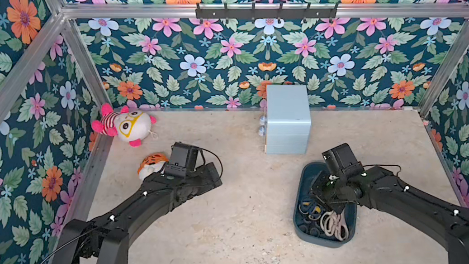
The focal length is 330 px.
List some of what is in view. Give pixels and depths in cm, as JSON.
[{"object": "pink white plush toy", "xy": [133, 127], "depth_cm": 108.8}]
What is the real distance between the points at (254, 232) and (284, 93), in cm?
43.2
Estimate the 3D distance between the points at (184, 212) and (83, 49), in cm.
60.9
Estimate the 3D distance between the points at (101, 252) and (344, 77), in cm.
96.7
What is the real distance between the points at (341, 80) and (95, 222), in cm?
94.2
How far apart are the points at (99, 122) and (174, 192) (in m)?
0.609
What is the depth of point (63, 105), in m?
1.011
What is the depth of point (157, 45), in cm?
106.1
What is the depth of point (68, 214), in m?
1.026
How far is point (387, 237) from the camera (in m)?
0.920
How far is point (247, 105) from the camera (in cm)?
125.7
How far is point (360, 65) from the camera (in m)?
1.137
